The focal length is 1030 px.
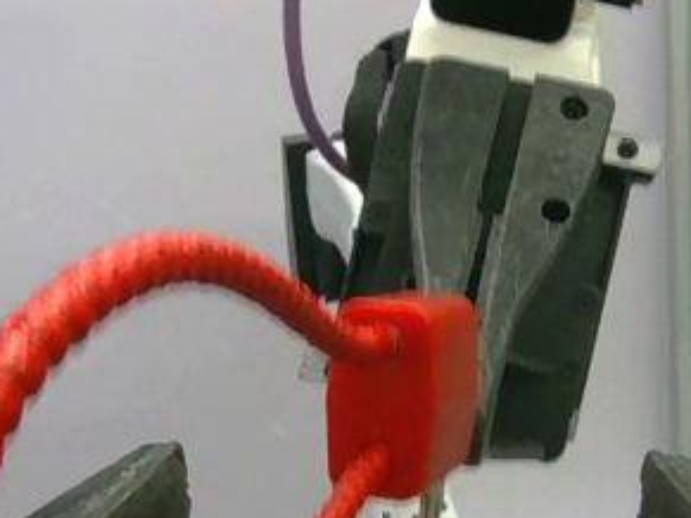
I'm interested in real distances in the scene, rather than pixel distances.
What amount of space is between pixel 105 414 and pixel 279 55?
0.334m

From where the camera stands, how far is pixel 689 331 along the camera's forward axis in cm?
85.9

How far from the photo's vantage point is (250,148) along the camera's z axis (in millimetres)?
848

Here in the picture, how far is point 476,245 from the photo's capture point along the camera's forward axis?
0.248 m

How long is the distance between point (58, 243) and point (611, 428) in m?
0.497

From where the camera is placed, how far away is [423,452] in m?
0.169

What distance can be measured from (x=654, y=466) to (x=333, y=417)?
0.055 m

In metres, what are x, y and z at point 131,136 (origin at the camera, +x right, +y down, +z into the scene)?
(-0.168, -0.096, 0.847)

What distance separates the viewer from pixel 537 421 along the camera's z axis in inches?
10.59

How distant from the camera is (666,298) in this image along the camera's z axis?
0.865 meters

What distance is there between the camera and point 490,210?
260 millimetres

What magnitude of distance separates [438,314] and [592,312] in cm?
11.6

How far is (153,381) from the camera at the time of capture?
0.881 m

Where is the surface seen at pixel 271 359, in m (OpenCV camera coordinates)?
(-0.061, 0.087, 0.879)

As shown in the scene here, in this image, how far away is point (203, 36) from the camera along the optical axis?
0.833 meters

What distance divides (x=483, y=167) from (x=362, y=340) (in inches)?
4.57

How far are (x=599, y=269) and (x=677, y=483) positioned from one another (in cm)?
15.8

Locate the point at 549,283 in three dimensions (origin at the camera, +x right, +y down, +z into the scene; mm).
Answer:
(55, 7, 269)
